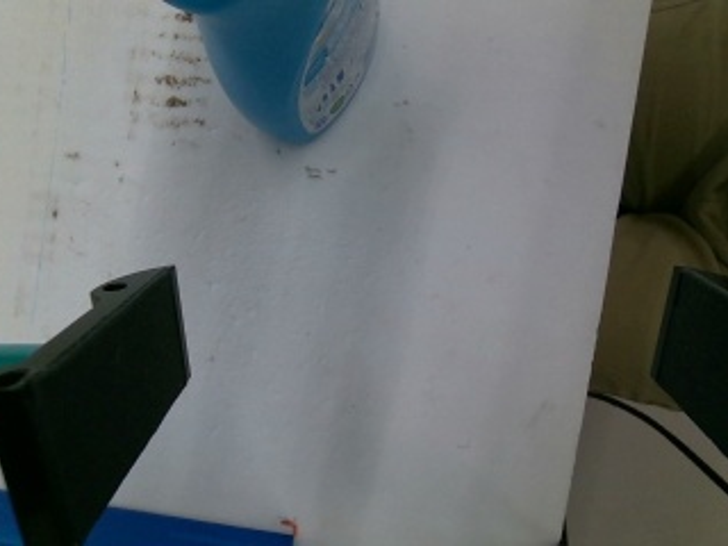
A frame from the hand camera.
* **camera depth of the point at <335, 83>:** 21.7 cm.
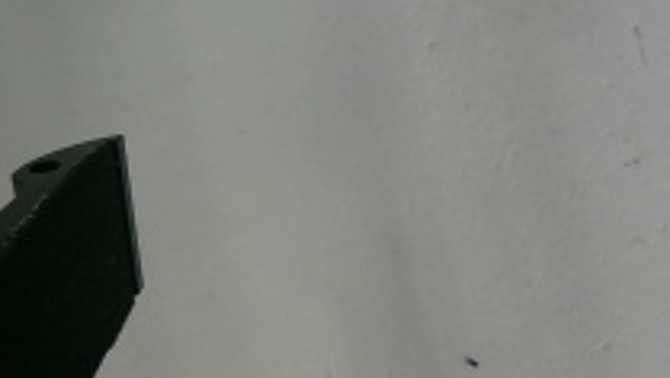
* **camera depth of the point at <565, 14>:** 22.7 cm.
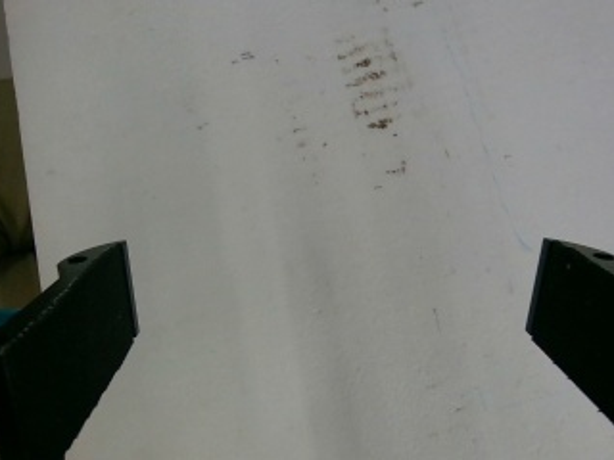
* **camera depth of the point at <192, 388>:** 24.9 cm.
